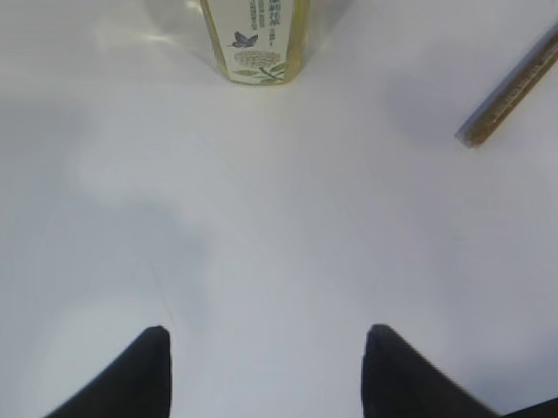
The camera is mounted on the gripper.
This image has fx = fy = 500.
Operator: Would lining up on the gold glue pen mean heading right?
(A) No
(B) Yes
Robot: B
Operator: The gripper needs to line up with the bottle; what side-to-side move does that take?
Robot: 3 millimetres left
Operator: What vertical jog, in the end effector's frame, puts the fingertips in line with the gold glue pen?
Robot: 14 millimetres up
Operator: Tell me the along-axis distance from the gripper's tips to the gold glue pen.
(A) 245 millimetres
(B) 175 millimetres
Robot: A
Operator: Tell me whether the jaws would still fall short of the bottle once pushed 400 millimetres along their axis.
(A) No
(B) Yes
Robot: A
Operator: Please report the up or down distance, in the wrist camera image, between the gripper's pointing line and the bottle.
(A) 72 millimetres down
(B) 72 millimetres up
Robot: B
